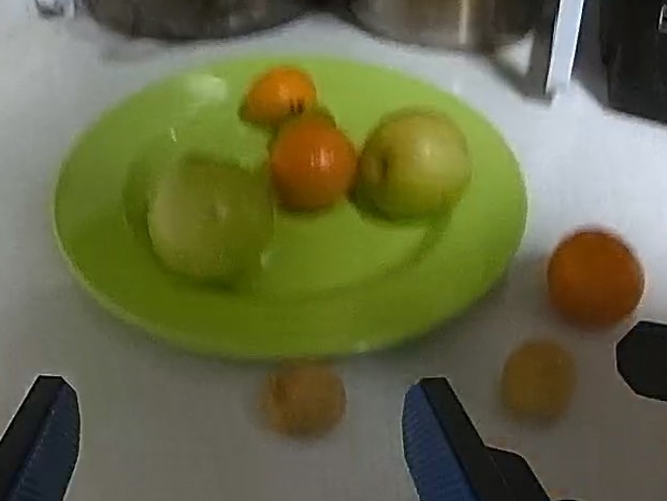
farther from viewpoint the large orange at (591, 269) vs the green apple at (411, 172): green apple
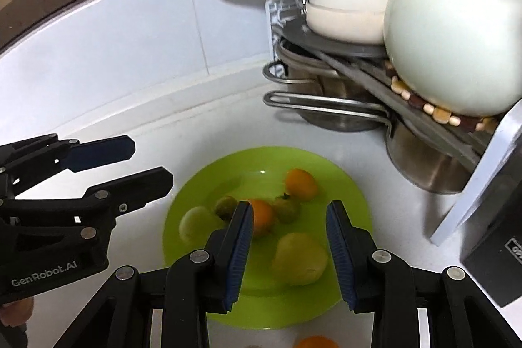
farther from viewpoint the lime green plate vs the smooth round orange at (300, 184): lime green plate
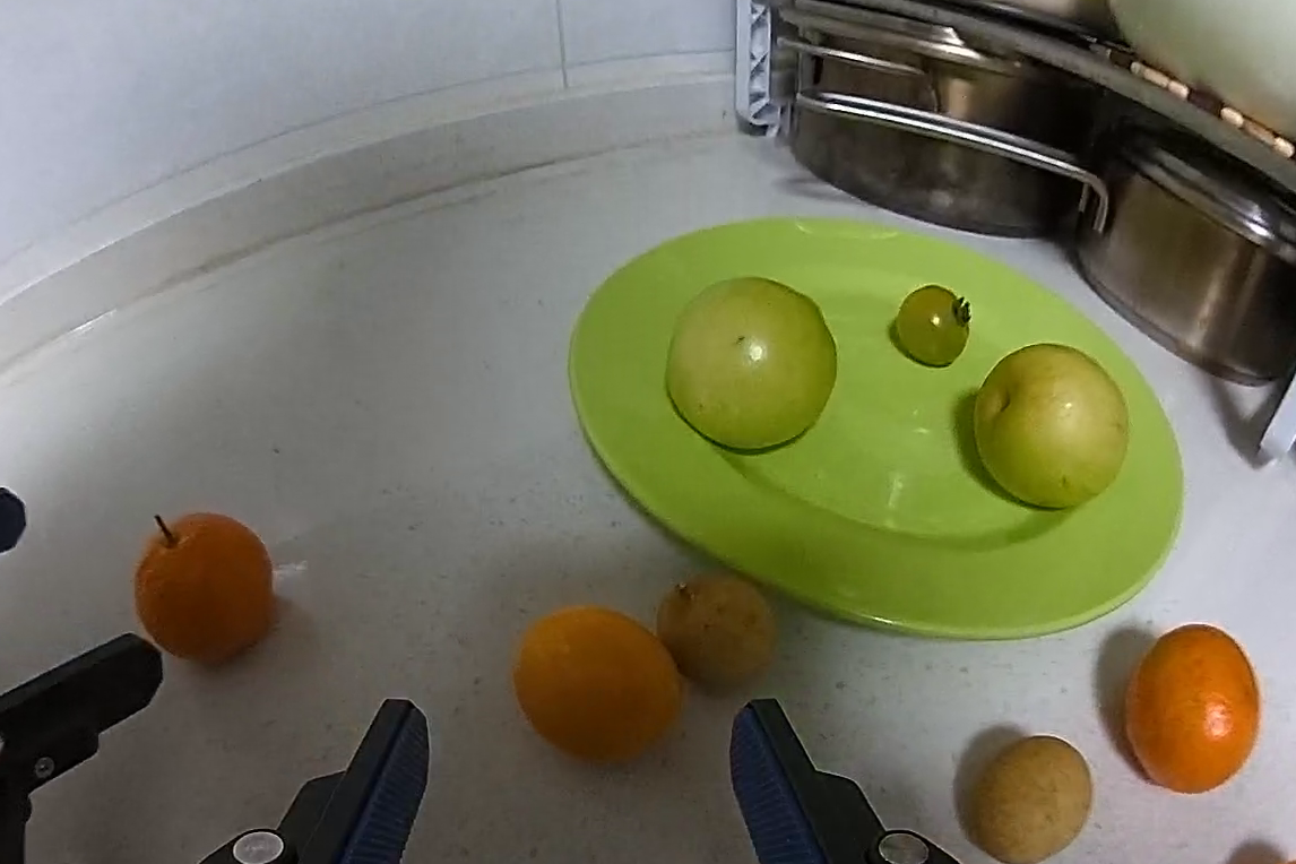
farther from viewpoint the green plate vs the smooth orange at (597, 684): green plate
